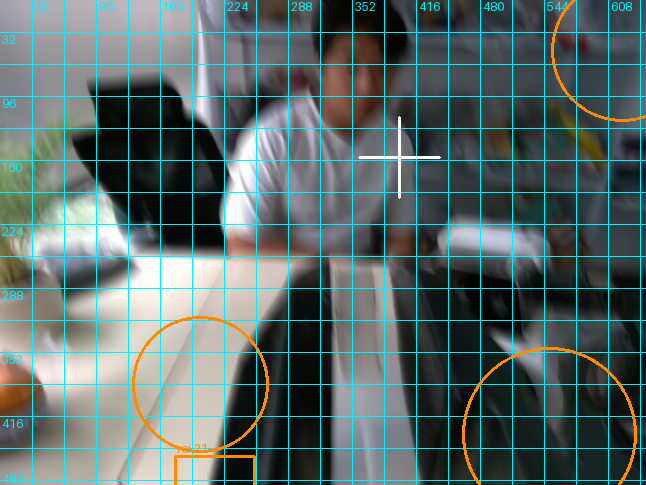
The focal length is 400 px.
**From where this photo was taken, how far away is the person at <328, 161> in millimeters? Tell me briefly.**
956 millimetres or so.

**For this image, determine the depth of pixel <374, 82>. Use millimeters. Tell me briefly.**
Looks like 881 millimetres.

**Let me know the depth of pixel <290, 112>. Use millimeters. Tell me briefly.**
941 millimetres from the camera.

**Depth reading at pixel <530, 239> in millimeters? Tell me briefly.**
Looks like 167 millimetres.

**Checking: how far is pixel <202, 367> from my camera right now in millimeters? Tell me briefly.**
450 millimetres or so.

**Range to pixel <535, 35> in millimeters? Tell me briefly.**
Maybe 1389 millimetres.

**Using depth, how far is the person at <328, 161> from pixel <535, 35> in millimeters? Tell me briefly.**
Somewhere around 1007 millimetres.

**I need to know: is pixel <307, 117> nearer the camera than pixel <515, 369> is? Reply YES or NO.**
NO

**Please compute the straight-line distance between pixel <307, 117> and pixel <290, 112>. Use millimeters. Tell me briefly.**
Just about 43 millimetres.

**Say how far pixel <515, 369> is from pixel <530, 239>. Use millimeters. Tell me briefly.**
Best guess: 116 millimetres.

